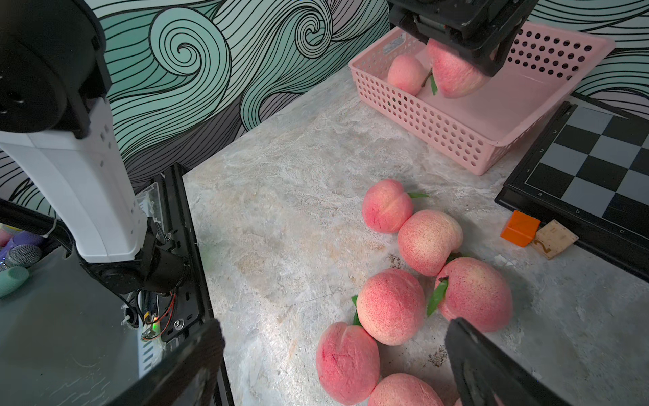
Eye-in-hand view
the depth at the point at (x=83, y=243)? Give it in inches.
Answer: About 10.3 in from the camera.
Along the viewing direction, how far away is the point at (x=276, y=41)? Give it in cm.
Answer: 55.7 cm, roughly.
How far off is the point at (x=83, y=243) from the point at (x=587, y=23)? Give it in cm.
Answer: It comes to 77.5 cm.
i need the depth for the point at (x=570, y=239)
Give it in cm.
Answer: Its depth is about 27.1 cm.
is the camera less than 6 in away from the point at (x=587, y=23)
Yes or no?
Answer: No
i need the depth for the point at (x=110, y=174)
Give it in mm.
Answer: Close to 241 mm.
